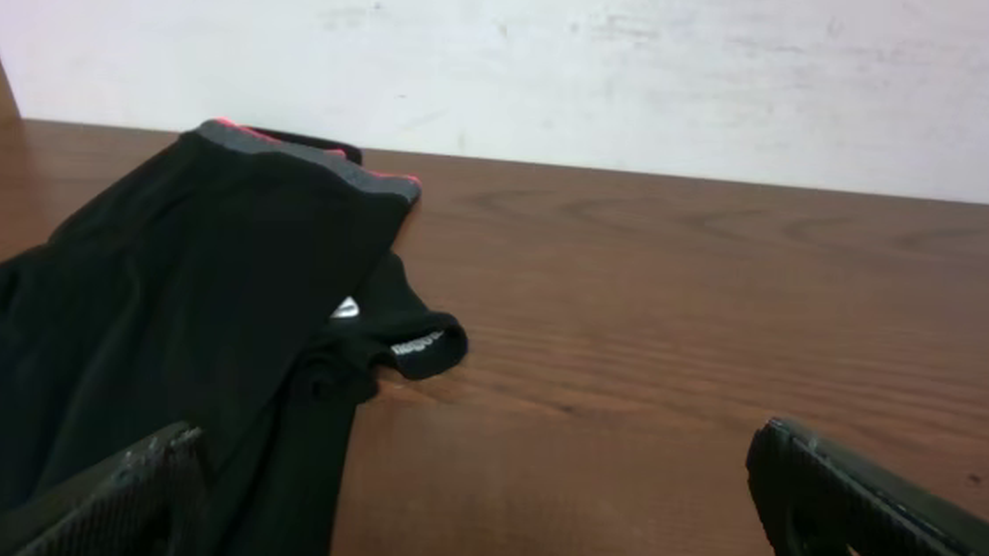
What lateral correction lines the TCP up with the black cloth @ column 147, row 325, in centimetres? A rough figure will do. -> left: 18
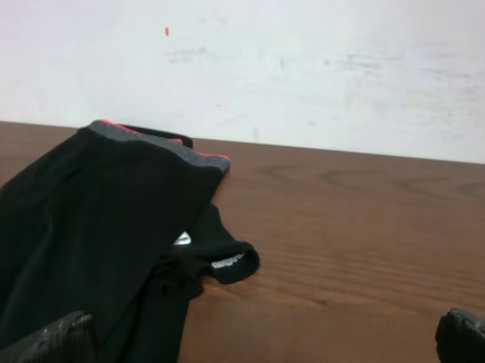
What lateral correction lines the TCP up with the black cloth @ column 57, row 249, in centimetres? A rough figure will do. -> left: 18
